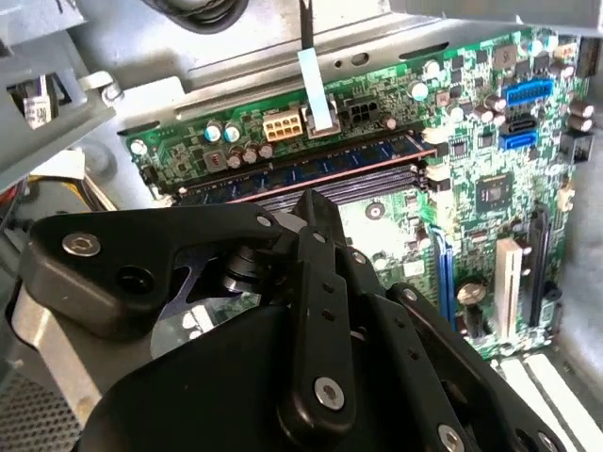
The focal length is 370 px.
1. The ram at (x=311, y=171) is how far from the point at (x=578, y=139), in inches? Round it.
6 inches.
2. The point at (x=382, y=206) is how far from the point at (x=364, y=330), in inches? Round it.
6 inches.
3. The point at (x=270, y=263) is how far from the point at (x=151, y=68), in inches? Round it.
6 inches.
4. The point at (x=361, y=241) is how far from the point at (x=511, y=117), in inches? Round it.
4 inches.
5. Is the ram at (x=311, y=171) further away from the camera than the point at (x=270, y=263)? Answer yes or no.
Yes.
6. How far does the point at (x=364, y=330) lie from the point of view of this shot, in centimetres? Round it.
9 centimetres.
